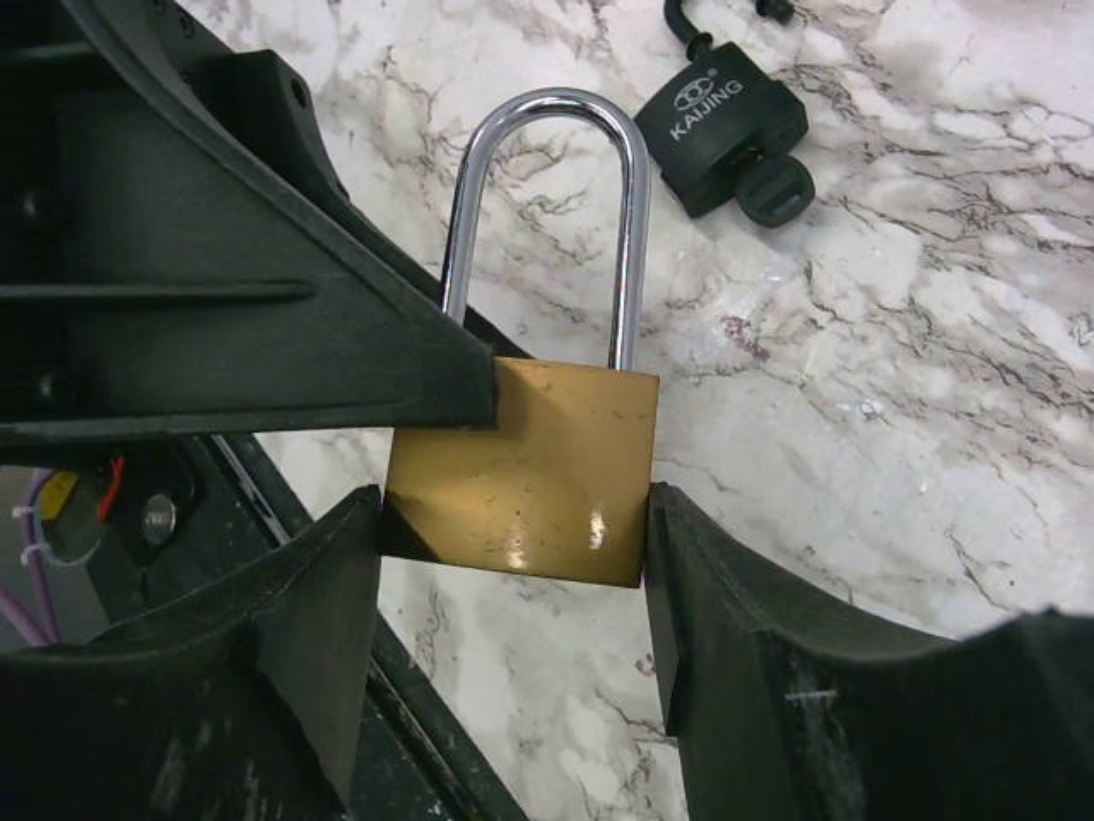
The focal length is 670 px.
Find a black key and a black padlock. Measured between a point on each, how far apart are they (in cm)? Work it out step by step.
Black key: pixel (773, 192), depth ≈ 25.2 cm
Black padlock: pixel (718, 112), depth ≈ 25.7 cm
Gap across the image ≈ 3.8 cm
Depth gap = 25.7 - 25.2 = 0.5 cm
Distance = √(gap across the image² + depth gap²) = √(3.8² + 0.5²) = 3.8 cm
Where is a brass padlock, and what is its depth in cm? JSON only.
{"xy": [532, 464], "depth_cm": 13.9}
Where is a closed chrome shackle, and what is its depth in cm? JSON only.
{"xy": [551, 101], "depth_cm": 15.8}
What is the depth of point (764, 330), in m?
0.27
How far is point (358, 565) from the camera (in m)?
0.11
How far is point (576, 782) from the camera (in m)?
0.27
